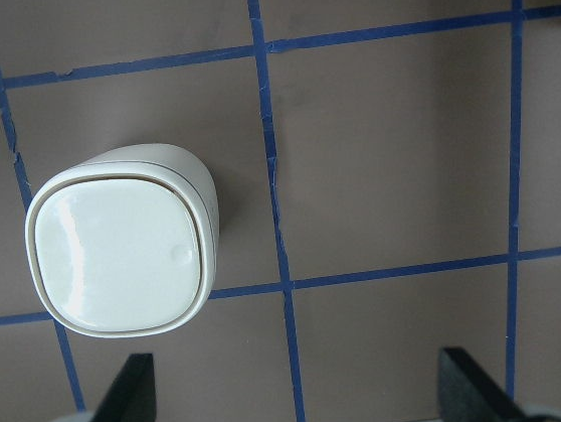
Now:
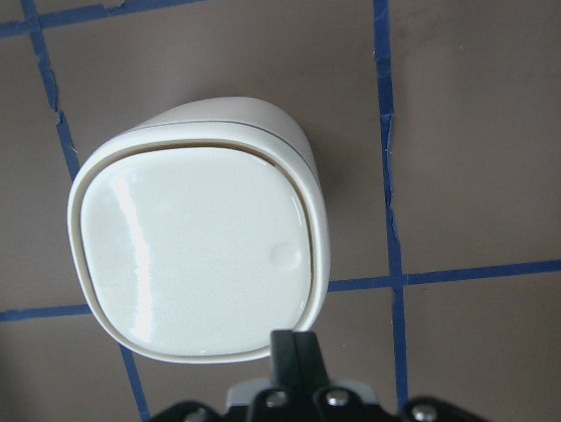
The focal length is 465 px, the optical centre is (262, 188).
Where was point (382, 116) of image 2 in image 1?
[268, 159]
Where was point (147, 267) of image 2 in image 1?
[82, 264]
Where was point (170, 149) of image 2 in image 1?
[100, 180]
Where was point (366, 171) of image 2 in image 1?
[258, 200]
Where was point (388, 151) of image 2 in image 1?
[274, 185]
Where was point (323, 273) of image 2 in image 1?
[208, 267]
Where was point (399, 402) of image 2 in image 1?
[294, 387]
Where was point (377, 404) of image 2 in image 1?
on the gripper
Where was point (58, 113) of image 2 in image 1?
[16, 154]
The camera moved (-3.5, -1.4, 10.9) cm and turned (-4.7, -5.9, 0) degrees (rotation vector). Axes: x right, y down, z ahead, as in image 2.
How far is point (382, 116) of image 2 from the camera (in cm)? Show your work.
Match in image 1: (268, 159)
Lens distortion: small
Corrected for the turn = (268, 159) rotated by (4.7, 5.9, 0) degrees = (316, 120)
Parallax in x = 316 - 382 = -66 px
Pixels from centre = 316 - 262 = 54 px
Depth = (focal length * move right - pixels from centre * move ahead) / parallax = (465 * (-3.5) - 54 * 10.9) / (-66) = (-1627.5 - 588.6) / (-66) = -2216.1 / (-66) = 33.6 cm
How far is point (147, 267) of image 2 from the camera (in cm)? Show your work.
Match in image 1: (82, 264)
Lens distortion: small
Corrected for the turn = (82, 264) rotated by (4.7, 5.9, 0) degrees = (137, 223)
Parallax in y = 223 - 267 = -44 px
Pixels from centre = 223 - 188 = 35 px
Depth = (focal length * move down - pixels from centre * move ahead) / parallax = (465 * (-1.4) - 35 * 10.9) / (-44) = (-651 - 381.5) / (-44) = -1032.5 / (-44) = 23.5 cm
